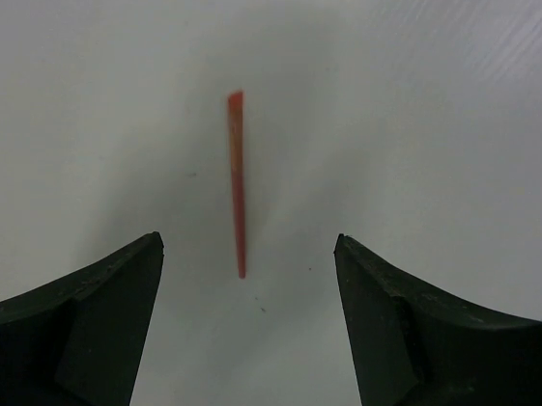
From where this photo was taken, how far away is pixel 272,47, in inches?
6.8 in.

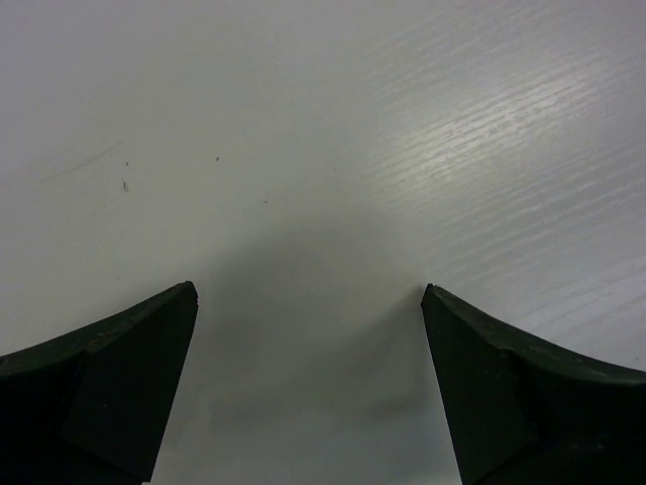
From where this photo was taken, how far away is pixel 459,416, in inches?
4.3 in.

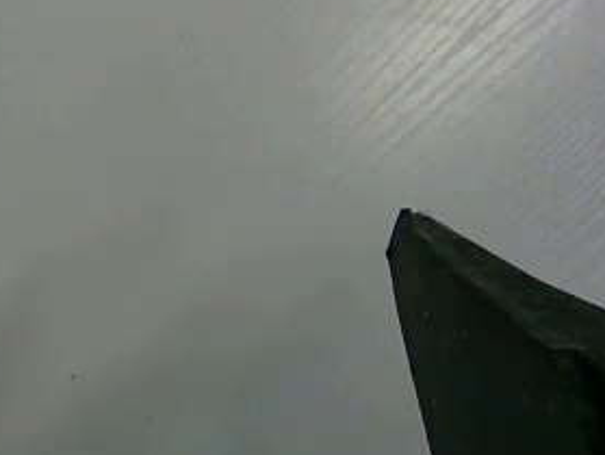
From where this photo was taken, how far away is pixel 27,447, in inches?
10.1 in.

